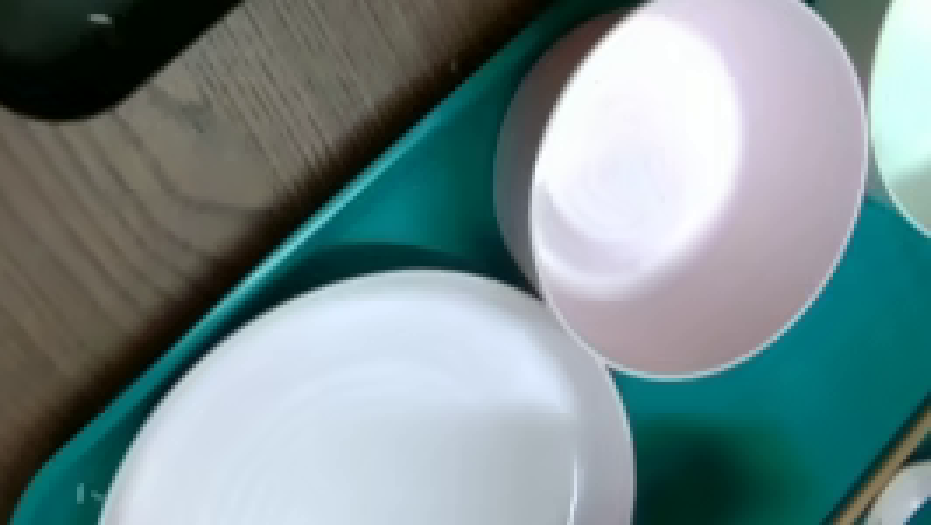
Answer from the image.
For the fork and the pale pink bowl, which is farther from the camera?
The fork, by depth.
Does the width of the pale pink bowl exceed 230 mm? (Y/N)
N
